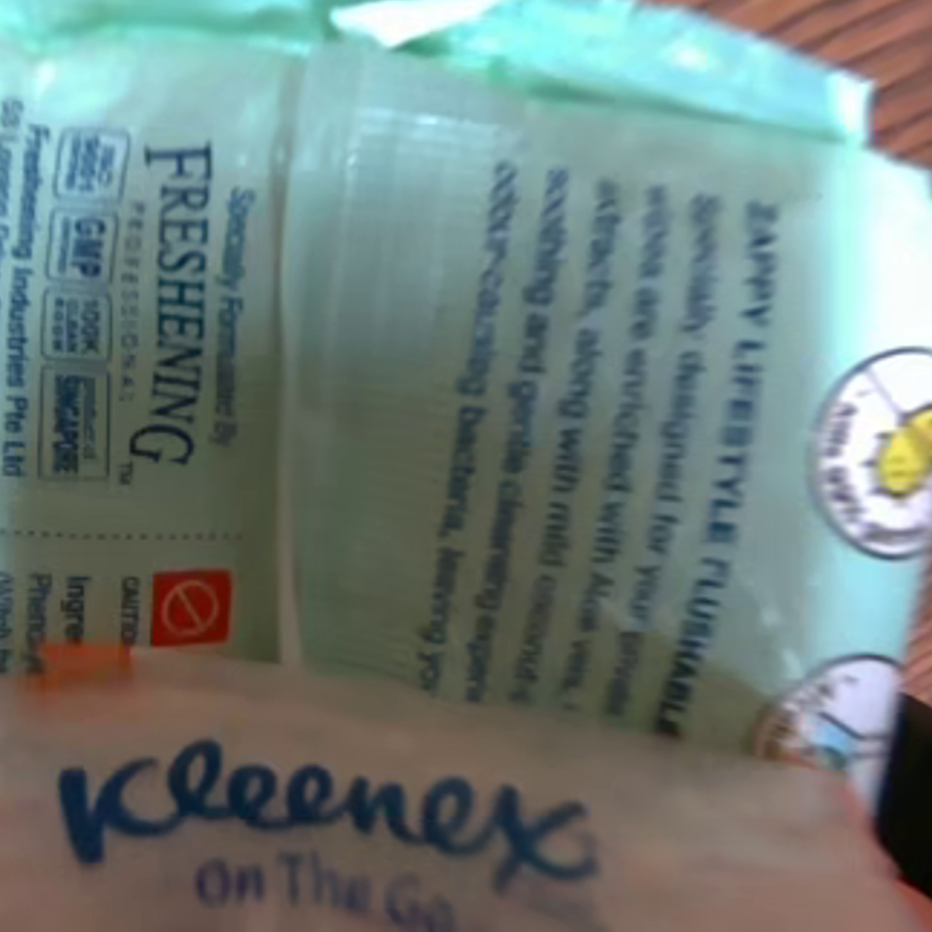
### Before approaching the pale green packet seen at <102, 36>, how far must I move horizontally and vertically to be lined up?
The offset is 1.4 cm left and 6.8 cm up.

